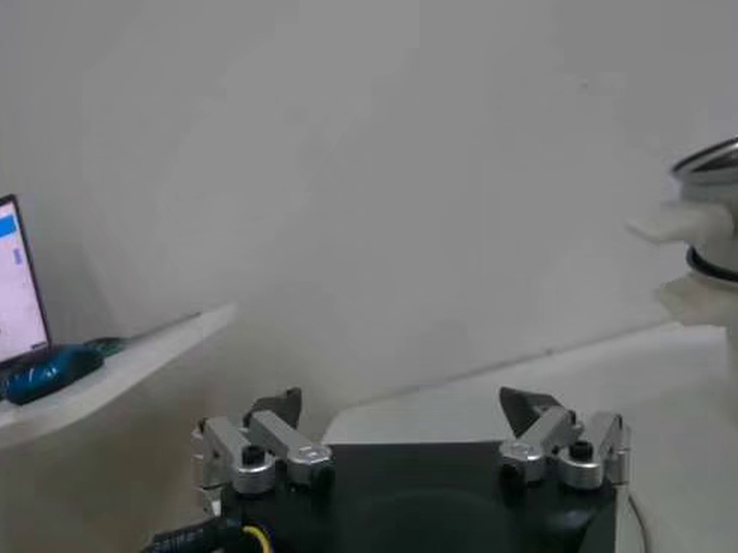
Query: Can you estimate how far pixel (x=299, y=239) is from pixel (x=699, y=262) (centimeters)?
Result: 50.1 cm.
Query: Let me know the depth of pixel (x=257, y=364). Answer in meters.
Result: 0.766 m.
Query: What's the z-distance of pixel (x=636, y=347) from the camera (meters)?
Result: 0.600 m.
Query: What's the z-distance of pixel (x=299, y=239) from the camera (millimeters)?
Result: 718 mm.
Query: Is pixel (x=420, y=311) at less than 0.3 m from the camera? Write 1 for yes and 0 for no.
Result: 0
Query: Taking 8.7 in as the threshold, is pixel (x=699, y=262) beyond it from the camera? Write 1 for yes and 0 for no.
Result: 1
